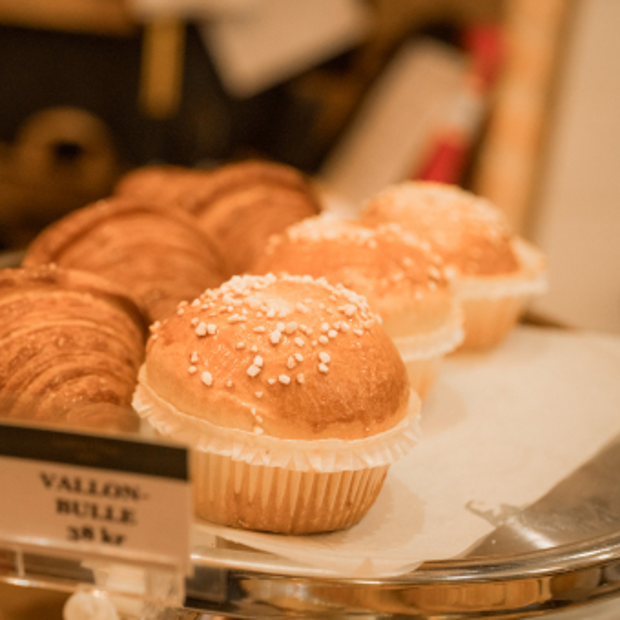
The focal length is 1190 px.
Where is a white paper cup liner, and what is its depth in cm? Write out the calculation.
Location: (278, 447)
Edges: (139, 414), (405, 451)
Size in the image = √((405 − 139)² + (451 − 414)²) = 269 px
Actual size ≈ 9.2 cm
Distance = focal length × actual size ÷ size in the image = 1190 × 9.2 ÷ 269 = 40.7 cm
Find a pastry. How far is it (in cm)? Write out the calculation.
Location: (279, 403)
Edges: (174, 316), (382, 484)
Size in the image = √((382 − 174)² + (484 − 316)²) = 267 px
Actual size ≈ 9.3 cm
Distance = focal length × actual size ÷ size in the image = 1190 × 9.3 ÷ 267 = 41.4 cm
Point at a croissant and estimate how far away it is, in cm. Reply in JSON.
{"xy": [20, 354], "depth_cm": 43.1}
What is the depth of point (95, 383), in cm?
42.6
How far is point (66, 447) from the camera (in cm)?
33.0
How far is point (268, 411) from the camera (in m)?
0.405
